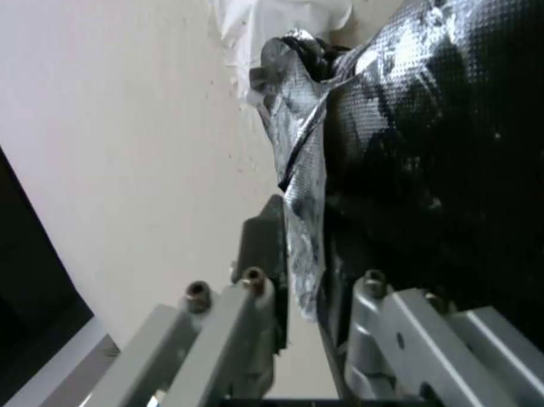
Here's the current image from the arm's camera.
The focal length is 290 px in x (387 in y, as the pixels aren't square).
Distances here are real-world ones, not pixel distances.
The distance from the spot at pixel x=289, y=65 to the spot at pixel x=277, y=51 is 0.8 centimeters.
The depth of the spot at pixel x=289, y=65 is 12.5 centimeters.
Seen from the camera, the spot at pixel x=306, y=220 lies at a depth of 12.1 centimeters.
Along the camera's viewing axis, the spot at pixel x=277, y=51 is 12.7 centimeters out.
